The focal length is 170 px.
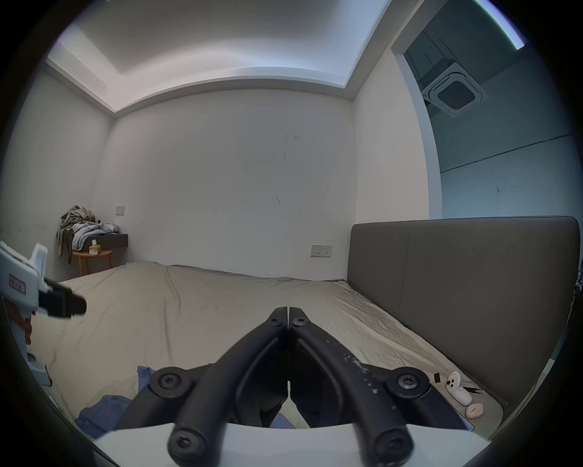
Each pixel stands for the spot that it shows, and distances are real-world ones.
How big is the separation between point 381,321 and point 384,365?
336mm

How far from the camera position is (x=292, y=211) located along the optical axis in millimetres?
1413

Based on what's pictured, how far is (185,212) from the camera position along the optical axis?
1.349 meters

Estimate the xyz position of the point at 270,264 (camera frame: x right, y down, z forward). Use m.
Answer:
(-0.178, 0.250, 1.412)

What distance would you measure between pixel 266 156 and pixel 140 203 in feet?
4.533

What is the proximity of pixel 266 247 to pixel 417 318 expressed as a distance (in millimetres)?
1165

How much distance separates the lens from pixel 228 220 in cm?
138.0

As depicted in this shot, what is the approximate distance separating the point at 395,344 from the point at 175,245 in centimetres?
172.5

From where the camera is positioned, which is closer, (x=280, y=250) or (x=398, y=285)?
(x=398, y=285)

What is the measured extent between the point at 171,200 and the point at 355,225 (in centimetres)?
166.0

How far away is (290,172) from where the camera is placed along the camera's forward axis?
1.405 m

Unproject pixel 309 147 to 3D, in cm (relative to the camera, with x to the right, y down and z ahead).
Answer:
(15.9, -77.7, 141.1)

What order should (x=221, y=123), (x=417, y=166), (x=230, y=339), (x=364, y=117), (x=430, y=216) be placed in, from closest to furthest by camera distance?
1. (x=230, y=339)
2. (x=430, y=216)
3. (x=417, y=166)
4. (x=364, y=117)
5. (x=221, y=123)

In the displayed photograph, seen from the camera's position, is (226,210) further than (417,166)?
Yes

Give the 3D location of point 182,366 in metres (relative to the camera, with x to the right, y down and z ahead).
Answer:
(-0.320, 0.386, 0.336)

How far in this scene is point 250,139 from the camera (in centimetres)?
137.6

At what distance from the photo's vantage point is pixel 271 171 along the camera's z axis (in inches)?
54.93

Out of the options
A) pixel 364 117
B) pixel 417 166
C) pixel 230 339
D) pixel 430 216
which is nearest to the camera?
pixel 230 339

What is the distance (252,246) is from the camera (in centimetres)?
139.9

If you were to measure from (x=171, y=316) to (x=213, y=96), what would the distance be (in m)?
2.011

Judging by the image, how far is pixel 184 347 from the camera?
42.4 cm

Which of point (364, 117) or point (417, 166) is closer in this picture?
point (417, 166)

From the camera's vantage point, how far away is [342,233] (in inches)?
56.81
